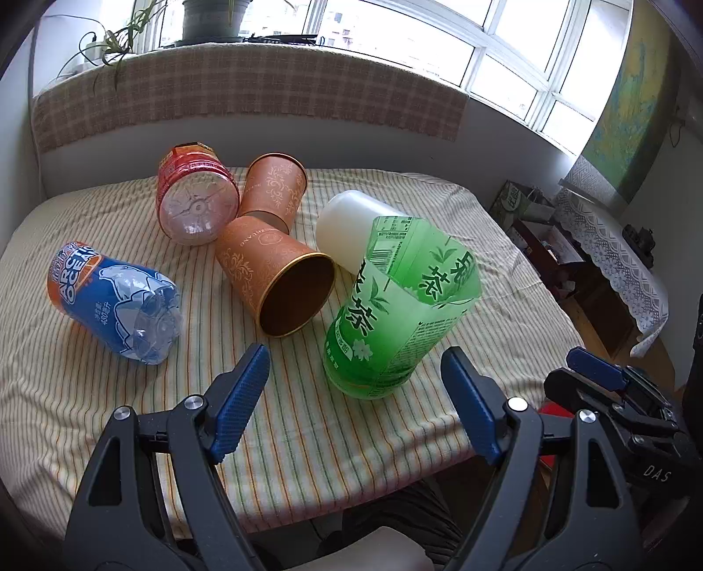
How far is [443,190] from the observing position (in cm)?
45.1

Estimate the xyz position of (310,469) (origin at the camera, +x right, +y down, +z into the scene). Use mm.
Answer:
(-27, 123, 141)

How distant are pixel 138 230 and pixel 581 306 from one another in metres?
1.306

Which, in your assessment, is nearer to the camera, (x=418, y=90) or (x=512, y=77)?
(x=418, y=90)

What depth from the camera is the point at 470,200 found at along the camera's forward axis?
0.458 m

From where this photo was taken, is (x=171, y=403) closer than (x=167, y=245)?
Yes

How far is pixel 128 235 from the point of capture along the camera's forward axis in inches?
8.78

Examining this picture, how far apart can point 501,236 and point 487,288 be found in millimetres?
170

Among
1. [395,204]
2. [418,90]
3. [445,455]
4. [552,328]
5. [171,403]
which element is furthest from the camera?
[418,90]

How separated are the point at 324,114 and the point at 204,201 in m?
0.324

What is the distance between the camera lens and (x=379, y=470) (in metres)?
0.145

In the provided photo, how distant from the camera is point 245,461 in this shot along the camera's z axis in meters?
0.132

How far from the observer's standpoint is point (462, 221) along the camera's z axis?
1.308 feet

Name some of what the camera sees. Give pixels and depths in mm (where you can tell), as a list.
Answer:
- striped bench (505, 325): 268 mm
- red bottle (196, 202): 210 mm
- green cup (396, 308): 110 mm
- blue bottle (117, 303)

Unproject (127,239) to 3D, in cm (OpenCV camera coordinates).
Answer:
(-24.7, -4.3, 21.8)

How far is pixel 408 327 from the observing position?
0.374 feet

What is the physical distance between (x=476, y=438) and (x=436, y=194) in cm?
41.7

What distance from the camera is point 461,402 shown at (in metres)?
0.086
